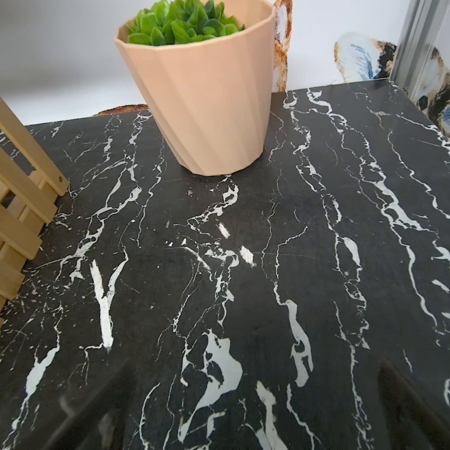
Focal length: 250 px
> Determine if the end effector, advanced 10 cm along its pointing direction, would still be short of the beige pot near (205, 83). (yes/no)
Yes.
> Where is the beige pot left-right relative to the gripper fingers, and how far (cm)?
Left 4.1 cm.
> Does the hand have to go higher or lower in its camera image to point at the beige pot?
Up.
